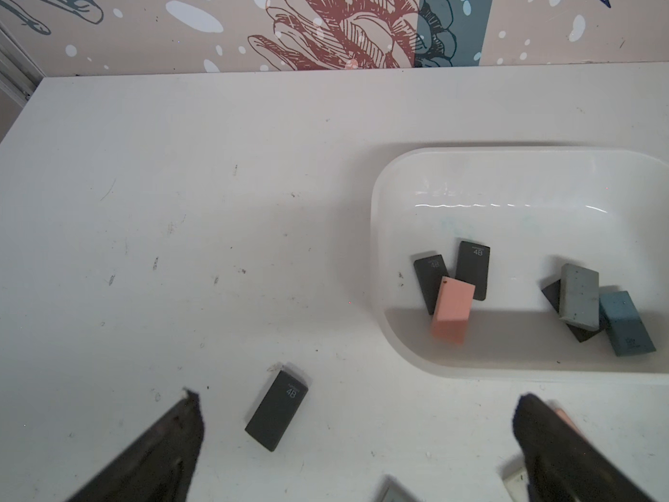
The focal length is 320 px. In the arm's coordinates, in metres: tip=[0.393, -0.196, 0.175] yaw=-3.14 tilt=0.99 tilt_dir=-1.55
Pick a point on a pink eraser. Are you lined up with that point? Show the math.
Pink eraser: pixel (455, 292)
Going straight down, the gripper lands at: (358, 417)
Error right in the image ≈ 0.076 m
Error up in the image ≈ 0.080 m
Image right, in the arm's axes = (cos(yaw), sin(yaw)) = (cos(-3.14), sin(-3.14)) = (-1.000, -0.002)
Image up, in the arm's axes = (-sin(yaw), cos(yaw)) = (0.002, -1.000)
Move = error right * image right + error up * image up = 0.076 * (-1.000, -0.002) + 0.080 * (0.002, -1.000) = (-0.076, -0.080) m
Goal = tip + move = (0.393, -0.196) + (-0.076, -0.080) = (0.317, -0.276) m
Length of the move = sqrt((-0.076)^2 + (-0.080)^2) = 0.110 m
Lined up (within 0.02 m)? 0.110 >= 0.02, so no
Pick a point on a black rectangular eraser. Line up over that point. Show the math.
Black rectangular eraser: pixel (266, 426)
Going straight down, the gripper lands at: (358, 417)
Error right in the image ≈ -0.066 m
Error up in the image ≈ -0.006 m
Image right, in the arm's axes = (cos(yaw), sin(yaw)) = (cos(-3.14), sin(-3.14)) = (-1.000, -0.002)
Image up, in the arm's axes = (-sin(yaw), cos(yaw)) = (0.002, -1.000)
Move = error right * image right + error up * image up = -0.066 * (-1.000, -0.002) + (-0.006) * (0.002, -1.000) = (0.066, 0.006) m
Goal = tip + move = (0.393, -0.196) + (0.066, 0.006) = (0.459, -0.190) m
Length of the move = sqrt(0.066^2 + 0.006^2) = 0.066 m
Lined up before moving (within 0.02 m)? 0.066 >= 0.02, so no
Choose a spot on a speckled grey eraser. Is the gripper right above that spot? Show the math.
Speckled grey eraser: pixel (580, 280)
Going straight down, the gripper lands at: (358, 417)
Error right in the image ≈ 0.176 m
Error up in the image ≈ 0.089 m
Image right, in the arm's axes = (cos(yaw), sin(yaw)) = (cos(-3.14), sin(-3.14)) = (-1.000, -0.002)
Image up, in the arm's axes = (-sin(yaw), cos(yaw)) = (0.002, -1.000)
Move = error right * image right + error up * image up = 0.176 * (-1.000, -0.002) + 0.089 * (0.002, -1.000) = (-0.176, -0.089) m
Goal = tip + move = (0.393, -0.196) + (-0.176, -0.089) = (0.217, -0.285) m
Length of the move = sqrt((-0.176)^2 + (-0.089)^2) = 0.197 m
Lined up (within 0.02 m)? 0.197 >= 0.02, so no
